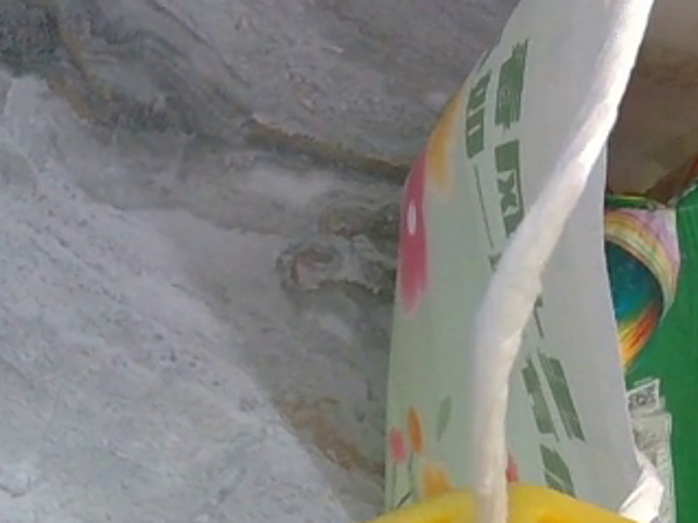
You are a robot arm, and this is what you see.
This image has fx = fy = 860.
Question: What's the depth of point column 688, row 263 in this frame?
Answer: Roughly 21.1 cm

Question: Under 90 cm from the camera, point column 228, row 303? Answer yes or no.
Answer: Yes

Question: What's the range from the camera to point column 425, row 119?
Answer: Roughly 39.9 cm

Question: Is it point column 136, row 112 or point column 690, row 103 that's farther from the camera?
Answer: Point column 136, row 112

